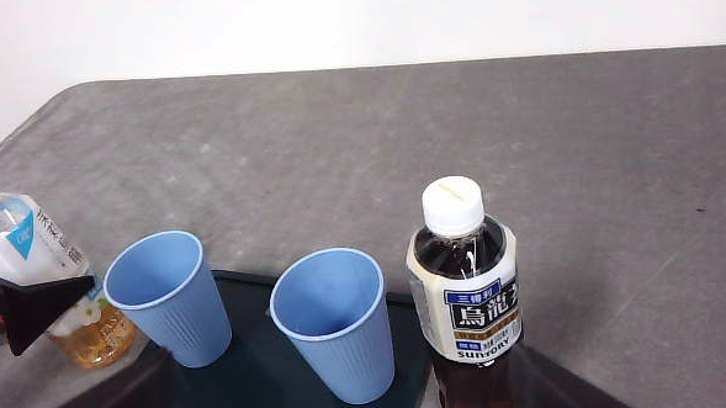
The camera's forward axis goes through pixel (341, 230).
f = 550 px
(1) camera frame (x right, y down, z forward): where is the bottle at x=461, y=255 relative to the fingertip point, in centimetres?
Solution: (6.3, -1.6, 17.1)
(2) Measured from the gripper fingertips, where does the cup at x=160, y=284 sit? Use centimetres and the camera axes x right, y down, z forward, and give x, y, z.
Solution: (-16.0, 1.8, 36.6)
